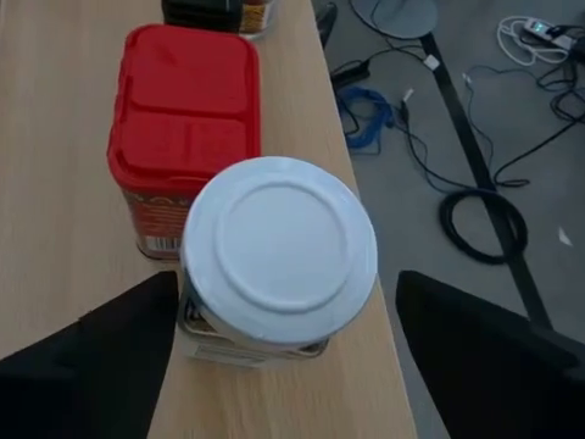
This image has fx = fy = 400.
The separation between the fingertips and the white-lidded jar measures 2.4cm.
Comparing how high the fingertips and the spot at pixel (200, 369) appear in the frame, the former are higher.
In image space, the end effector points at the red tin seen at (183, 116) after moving up.
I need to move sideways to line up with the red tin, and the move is 3.3cm left.
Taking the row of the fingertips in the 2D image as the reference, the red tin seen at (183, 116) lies above it.
